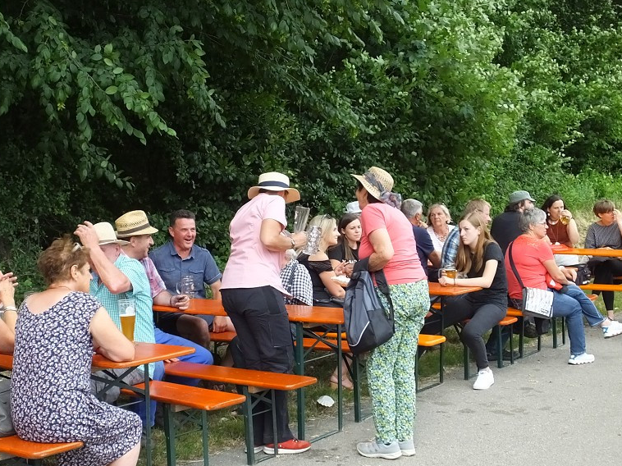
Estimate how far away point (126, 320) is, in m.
5.168
